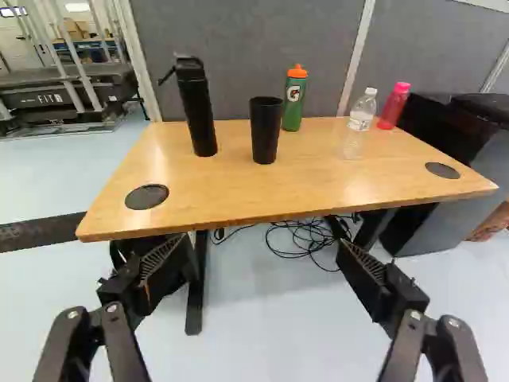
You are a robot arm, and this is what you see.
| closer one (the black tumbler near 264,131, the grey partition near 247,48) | The black tumbler. |
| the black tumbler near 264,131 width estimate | 7 cm. |
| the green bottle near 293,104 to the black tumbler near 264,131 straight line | 28 cm. |
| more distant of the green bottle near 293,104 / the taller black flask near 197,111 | The green bottle. |
